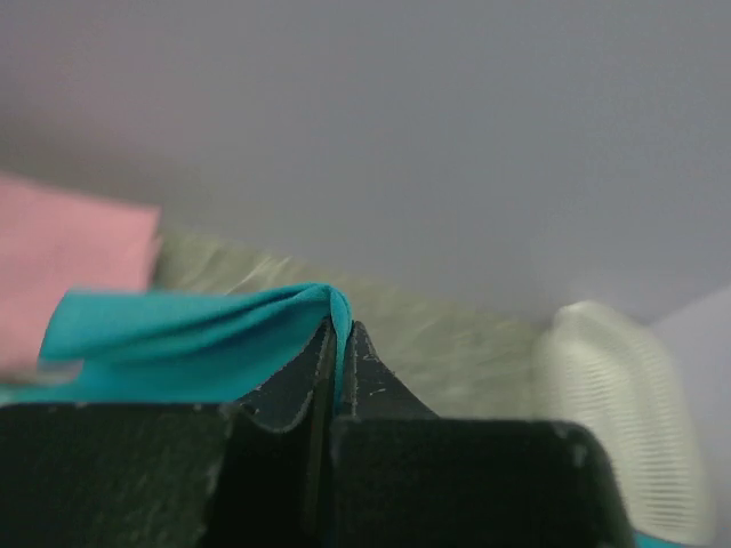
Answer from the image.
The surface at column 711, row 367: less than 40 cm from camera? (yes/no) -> No
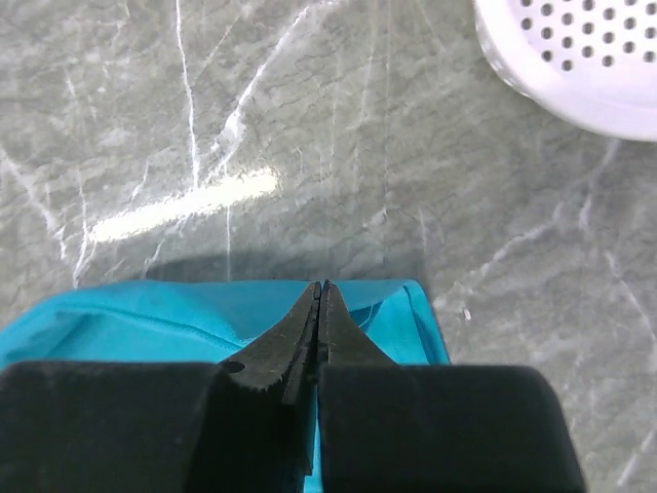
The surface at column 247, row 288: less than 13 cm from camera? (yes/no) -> No
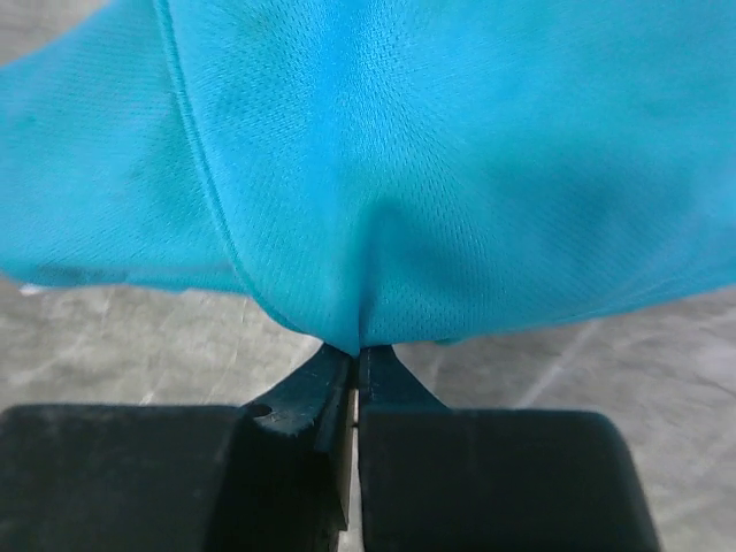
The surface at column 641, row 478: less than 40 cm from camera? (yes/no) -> Yes
